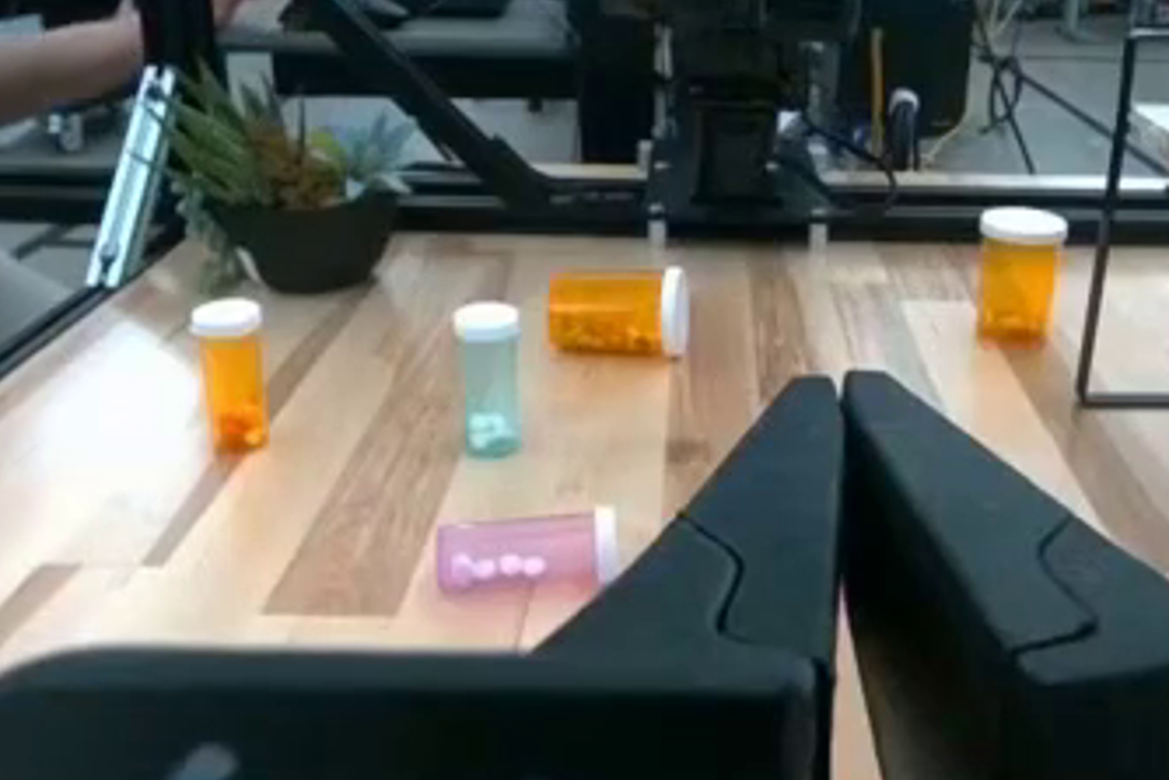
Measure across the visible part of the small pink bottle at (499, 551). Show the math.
Actual size ≈ 6.8 cm
Edge pixels: (434, 555), (616, 546)
Apparent size = √((616 - 434)² + (555 - 546)²) = 182 px
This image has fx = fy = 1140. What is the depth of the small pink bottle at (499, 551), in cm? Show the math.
Distance = focal length × actual size / apparent size = 1140 × 6.8 / 182 = 42.6 cm
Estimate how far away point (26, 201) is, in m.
0.759
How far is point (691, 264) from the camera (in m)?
0.748
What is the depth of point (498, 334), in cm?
50.4
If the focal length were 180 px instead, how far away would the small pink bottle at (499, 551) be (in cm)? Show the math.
Distance = focal length × actual size / apparent size = 180 × 6.8 / 182 = 6.7 cm
